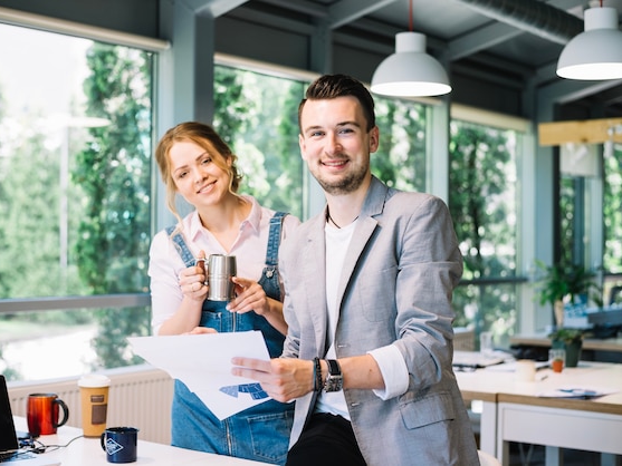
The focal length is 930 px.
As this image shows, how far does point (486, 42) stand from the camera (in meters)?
8.65

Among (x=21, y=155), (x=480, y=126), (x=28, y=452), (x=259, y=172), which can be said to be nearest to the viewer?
(x=28, y=452)

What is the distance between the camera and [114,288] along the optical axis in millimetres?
5863

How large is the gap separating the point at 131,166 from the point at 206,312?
3.12 meters

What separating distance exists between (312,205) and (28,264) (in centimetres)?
261

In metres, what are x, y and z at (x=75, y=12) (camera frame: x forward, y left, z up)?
(5.61, 1.43, 1.34)

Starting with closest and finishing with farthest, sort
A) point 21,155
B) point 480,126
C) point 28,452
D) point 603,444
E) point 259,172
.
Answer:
point 28,452 → point 603,444 → point 21,155 → point 259,172 → point 480,126

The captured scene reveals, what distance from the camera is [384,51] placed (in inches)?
321

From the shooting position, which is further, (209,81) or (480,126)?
(480,126)

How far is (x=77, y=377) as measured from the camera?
5293 millimetres

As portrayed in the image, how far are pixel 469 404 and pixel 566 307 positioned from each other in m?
3.21

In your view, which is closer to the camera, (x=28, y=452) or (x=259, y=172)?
(x=28, y=452)

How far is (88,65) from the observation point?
571cm

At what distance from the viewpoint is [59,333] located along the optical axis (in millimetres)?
5523

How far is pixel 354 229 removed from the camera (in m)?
2.43

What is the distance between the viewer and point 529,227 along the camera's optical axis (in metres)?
10.4

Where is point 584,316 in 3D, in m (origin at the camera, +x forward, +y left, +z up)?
(8.00, -2.36, -0.72)

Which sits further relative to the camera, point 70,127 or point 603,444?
point 70,127

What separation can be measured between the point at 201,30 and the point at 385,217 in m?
3.90

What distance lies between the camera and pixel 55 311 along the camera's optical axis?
5476 millimetres

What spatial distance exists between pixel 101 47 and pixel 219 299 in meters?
3.36

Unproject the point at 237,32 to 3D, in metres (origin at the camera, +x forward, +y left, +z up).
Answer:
(6.64, 0.53, 1.44)

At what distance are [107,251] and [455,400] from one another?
3.87 metres
